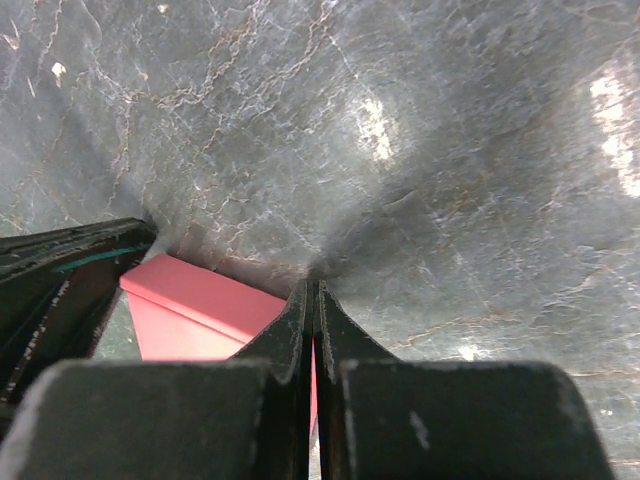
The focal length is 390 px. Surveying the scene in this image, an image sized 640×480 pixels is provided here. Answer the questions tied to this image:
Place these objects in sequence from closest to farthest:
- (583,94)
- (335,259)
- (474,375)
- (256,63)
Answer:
(474,375)
(583,94)
(256,63)
(335,259)

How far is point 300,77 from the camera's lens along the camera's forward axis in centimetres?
11.6

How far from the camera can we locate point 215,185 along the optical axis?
15.0cm

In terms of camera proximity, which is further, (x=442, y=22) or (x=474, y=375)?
(x=442, y=22)

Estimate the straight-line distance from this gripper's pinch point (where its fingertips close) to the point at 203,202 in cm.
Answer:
5.6

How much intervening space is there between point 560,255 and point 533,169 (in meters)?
0.026

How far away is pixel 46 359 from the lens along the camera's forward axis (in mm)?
142

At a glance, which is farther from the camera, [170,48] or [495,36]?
[170,48]

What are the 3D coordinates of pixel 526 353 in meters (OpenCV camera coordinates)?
(0.069, 0.037, 0.128)

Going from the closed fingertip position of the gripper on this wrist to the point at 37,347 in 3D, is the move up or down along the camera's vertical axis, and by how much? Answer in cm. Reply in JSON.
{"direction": "down", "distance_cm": 2.0}

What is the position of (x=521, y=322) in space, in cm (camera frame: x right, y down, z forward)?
(6.4, 2.6, 12.3)

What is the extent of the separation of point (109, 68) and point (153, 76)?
0.070 ft

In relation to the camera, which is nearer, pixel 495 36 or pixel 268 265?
pixel 495 36

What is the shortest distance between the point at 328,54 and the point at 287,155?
0.113ft

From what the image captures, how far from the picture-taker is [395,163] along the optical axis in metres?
0.116

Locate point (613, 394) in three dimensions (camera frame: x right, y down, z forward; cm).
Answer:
(9.3, 4.8, 12.1)

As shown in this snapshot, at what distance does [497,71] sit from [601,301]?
2.78 inches

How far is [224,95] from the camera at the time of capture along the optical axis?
5.10 inches

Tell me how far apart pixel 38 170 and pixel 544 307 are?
9.08 inches

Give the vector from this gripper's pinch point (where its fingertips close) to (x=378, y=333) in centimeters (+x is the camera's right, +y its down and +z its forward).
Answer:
(2.6, 1.8, 0.2)

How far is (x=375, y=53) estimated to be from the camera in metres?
0.104

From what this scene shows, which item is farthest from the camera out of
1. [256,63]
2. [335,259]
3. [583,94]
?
[335,259]

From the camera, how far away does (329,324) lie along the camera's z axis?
0.099 meters

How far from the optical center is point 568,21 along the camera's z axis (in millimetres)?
84

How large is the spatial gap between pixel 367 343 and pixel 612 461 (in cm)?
11.4

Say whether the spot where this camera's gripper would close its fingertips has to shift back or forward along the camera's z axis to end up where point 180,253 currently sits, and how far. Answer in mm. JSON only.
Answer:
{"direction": "forward", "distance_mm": 29}

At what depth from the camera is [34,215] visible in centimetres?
21.8
